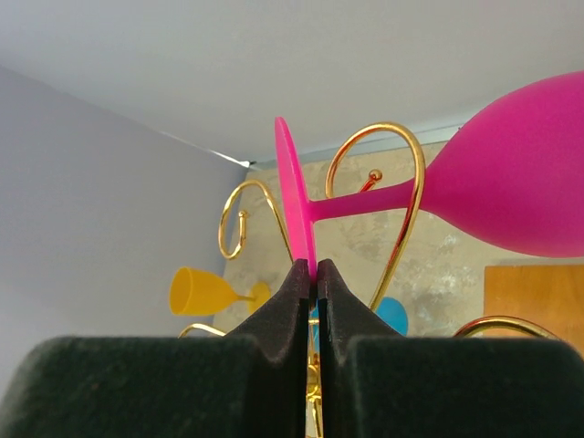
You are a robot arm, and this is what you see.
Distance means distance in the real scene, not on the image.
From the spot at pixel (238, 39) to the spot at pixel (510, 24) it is 0.289 meters.
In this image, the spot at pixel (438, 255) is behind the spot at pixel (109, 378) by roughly 0.473 meters.
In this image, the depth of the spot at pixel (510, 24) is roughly 0.344 meters.
